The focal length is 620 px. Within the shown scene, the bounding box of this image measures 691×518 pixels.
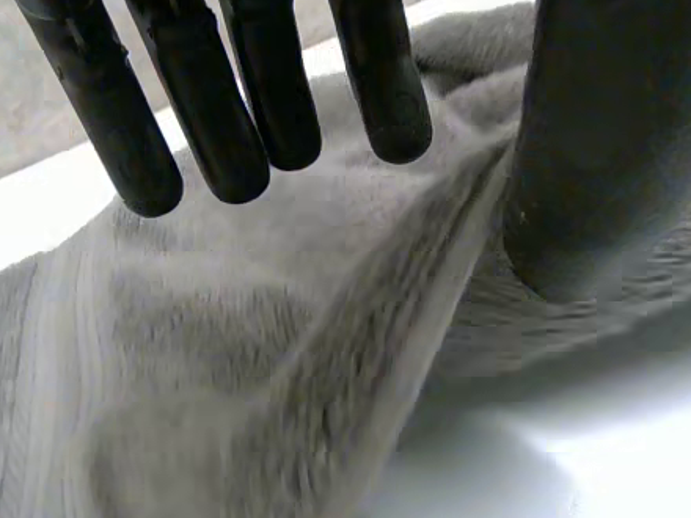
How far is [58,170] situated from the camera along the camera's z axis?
21.62 inches

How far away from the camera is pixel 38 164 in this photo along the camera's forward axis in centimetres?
57.8

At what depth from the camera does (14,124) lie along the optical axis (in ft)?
1.853

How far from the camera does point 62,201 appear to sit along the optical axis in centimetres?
48.8

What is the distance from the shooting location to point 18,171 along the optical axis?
57.5cm

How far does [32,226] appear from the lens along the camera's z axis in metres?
0.458

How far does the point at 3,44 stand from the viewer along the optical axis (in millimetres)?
541

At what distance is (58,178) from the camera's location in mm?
534

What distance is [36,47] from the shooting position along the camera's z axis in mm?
556
